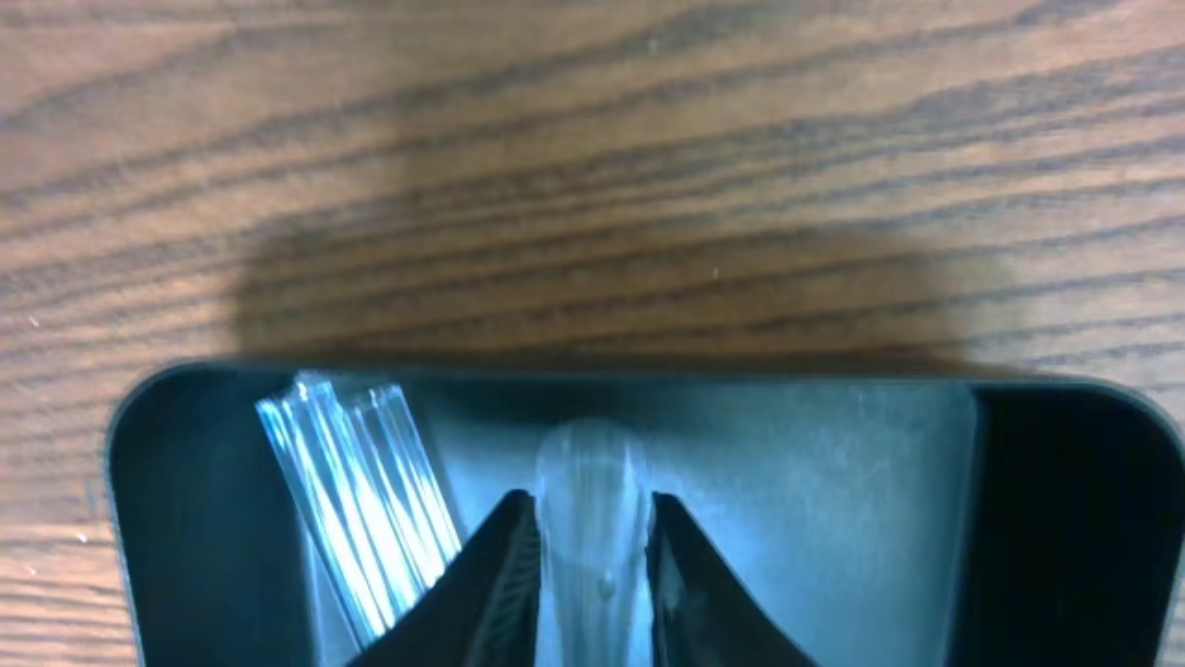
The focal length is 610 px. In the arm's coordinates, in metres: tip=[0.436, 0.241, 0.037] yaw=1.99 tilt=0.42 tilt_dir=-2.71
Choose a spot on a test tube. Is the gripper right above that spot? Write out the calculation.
Test tube: pixel (593, 471)
Where the gripper would land: (611, 425)
Error right in the image ~ -0.004 m
Error up in the image ~ -0.010 m
Image right, in the arm's axes = (cos(yaw), sin(yaw)) = (cos(1.99), sin(1.99)) = (-0.407, 0.913)
Image up, in the arm's axes = (-sin(yaw), cos(yaw)) = (-0.913, -0.407)
Move = error right * image right + error up * image up = -0.004 * (-0.407, 0.913) + (-0.010) * (-0.913, -0.407) = (0.011, 0.000) m
Target = tip + move = (0.436, 0.241) + (0.011, 0.000) = (0.447, 0.241) m
Length of the move = sqrt(0.011**2 + 0.000**2) = 0.011 m
Lined up (within 0.02 m)? 0.011 < 0.02, so yes
